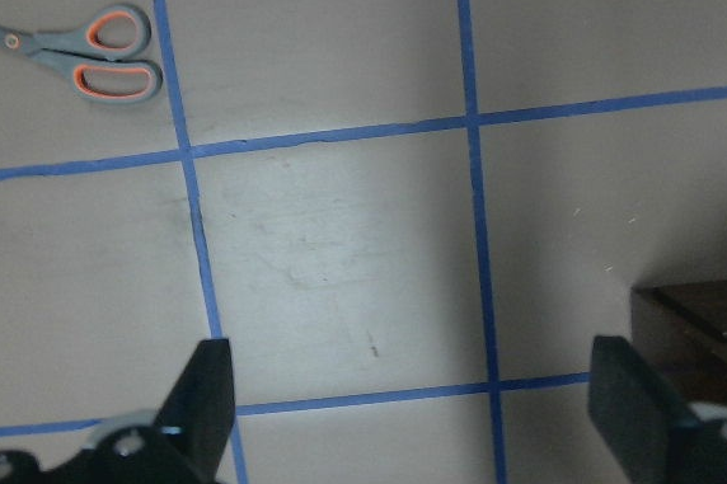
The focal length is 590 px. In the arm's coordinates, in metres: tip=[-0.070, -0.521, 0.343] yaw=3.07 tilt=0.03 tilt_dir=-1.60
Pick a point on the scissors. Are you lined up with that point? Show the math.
Scissors: pixel (76, 53)
Spot straight below the gripper: (393, 173)
Error right in the picture ≈ -0.252 m
Error up in the picture ≈ 0.100 m
Picture right, in the arm's axes = (cos(yaw), sin(yaw)) = (cos(3.07), sin(3.07)) = (-0.997, 0.072)
Picture up, in the arm's axes = (-sin(yaw), cos(yaw)) = (-0.072, -0.997)
Move = error right × picture right + error up × picture up = -0.252 × (-0.997, 0.072) + 0.100 × (-0.072, -0.997) = (0.244, -0.118) m
Goal = tip + move = (-0.070, -0.521) + (0.244, -0.118) = (0.174, -0.639) m
Length of the move = √(0.244² + (-0.118)²) = 0.271 m
Lined up (within 0.02 m)? 0.271 ≥ 0.02, so no
